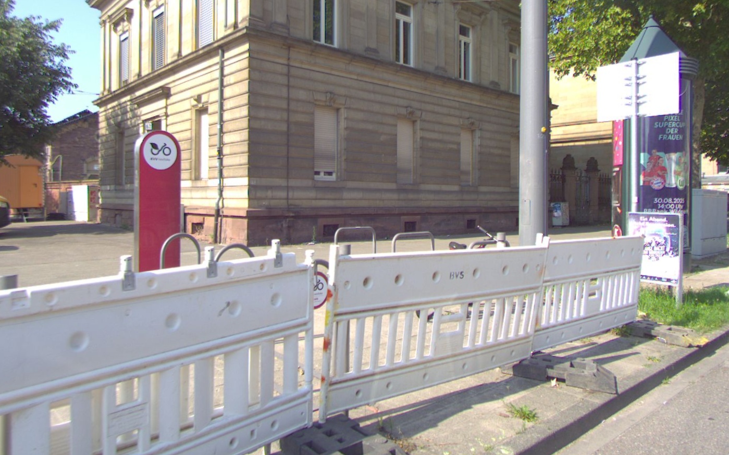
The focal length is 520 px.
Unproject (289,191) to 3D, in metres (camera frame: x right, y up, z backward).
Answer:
(-2.04, 0.93, -13.90)

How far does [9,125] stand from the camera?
17.5 m

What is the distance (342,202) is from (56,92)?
1185cm

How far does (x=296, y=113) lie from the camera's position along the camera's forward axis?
13.9 metres

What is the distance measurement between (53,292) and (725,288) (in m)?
9.64

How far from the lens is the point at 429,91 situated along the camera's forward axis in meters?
17.8

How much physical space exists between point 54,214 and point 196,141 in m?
13.6

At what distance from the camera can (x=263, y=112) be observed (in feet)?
43.5

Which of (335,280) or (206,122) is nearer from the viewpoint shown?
(335,280)

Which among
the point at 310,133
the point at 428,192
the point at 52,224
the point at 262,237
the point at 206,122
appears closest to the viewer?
the point at 262,237

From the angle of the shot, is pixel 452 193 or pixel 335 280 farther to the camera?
pixel 452 193

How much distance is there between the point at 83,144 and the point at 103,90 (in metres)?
38.2

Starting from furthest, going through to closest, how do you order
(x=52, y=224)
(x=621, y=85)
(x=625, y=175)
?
(x=52, y=224), (x=625, y=175), (x=621, y=85)

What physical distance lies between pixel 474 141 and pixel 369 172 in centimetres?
604

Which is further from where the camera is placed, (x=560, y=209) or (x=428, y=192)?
(x=560, y=209)

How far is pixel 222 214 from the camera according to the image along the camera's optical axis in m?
13.9

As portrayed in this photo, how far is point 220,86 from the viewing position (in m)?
13.8

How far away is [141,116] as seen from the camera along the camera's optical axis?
18.3 metres

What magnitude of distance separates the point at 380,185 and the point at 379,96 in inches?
106

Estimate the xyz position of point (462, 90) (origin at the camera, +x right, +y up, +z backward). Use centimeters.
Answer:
(360, 485, -1910)

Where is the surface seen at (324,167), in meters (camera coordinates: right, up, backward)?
(-1.20, 1.70, -15.17)

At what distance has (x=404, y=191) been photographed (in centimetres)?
1709

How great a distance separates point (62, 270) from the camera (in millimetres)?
8650
